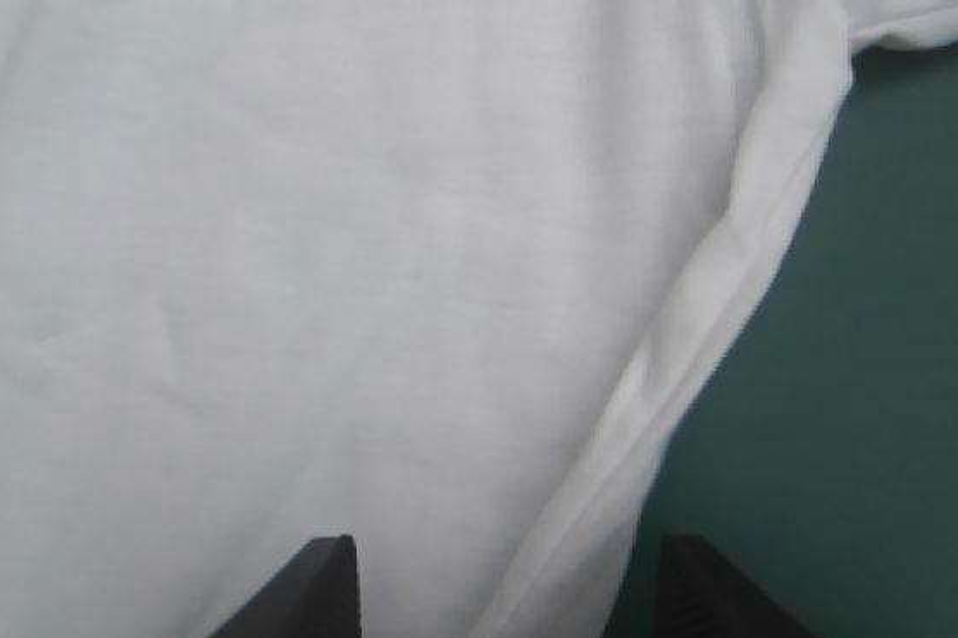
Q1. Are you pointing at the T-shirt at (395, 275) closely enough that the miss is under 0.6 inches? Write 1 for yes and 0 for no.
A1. 0

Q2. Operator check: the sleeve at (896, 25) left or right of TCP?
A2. My answer: right.

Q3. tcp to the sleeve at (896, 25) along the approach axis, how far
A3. 6.2 centimetres.

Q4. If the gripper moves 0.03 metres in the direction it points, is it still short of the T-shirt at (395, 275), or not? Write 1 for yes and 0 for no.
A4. 1

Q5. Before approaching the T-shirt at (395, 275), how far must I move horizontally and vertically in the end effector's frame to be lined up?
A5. Go 1.9 centimetres to the left and 3.6 centimetres up.

